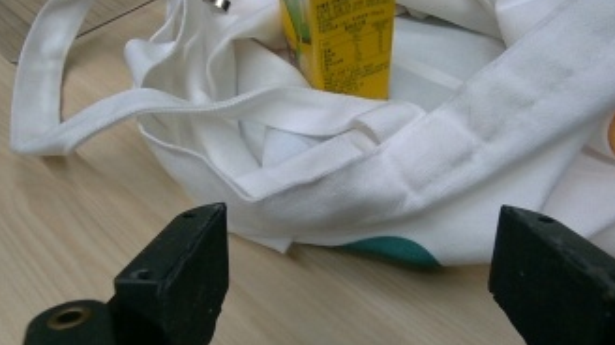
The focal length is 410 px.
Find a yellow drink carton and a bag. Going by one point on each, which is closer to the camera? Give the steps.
Yellow drink carton: pixel (338, 6), depth ≈ 17.8 cm
Bag: pixel (374, 175), depth ≈ 15.7 cm
Depths: 15.7 < 17.8
Closer to the camera: bag
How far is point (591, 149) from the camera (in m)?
0.175
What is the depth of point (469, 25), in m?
0.275
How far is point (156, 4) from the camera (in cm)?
32.0
